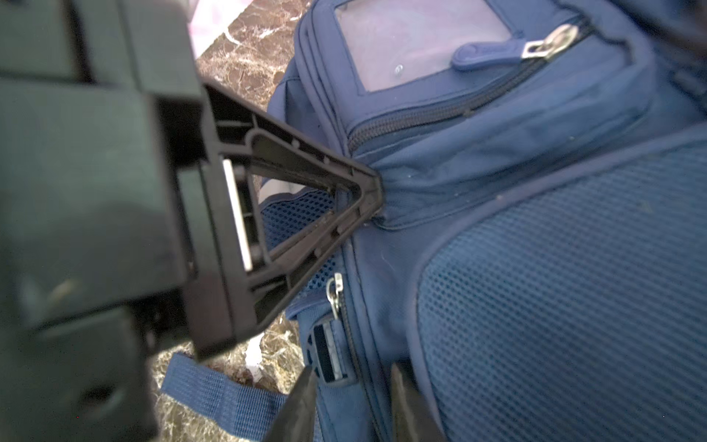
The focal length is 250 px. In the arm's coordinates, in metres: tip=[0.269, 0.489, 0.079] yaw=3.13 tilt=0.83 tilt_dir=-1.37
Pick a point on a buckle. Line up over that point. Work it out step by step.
Buckle: pixel (329, 351)
Where the gripper would land: (358, 354)
Offset right in the picture: about -0.015 m
Offset up in the picture: about 0.001 m
Picture right, in the arm's axes = (cos(yaw), sin(yaw)) = (cos(3.13), sin(3.13)) = (-1.000, 0.012)
Picture up, in the arm's axes = (-sin(yaw), cos(yaw)) = (-0.012, -1.000)
Move = offset right * picture right + offset up * picture up = -0.015 * (-1.000, 0.012) + 0.001 * (-0.012, -1.000) = (0.015, -0.001) m
New position = tip + move = (0.269, 0.489) + (0.015, -0.001) = (0.284, 0.488) m
Length of the move = sqrt(0.015^2 + (-0.001)^2) = 0.015 m
Lined up before the move (within 0.02 m)? 0.015 < 0.02, so yes
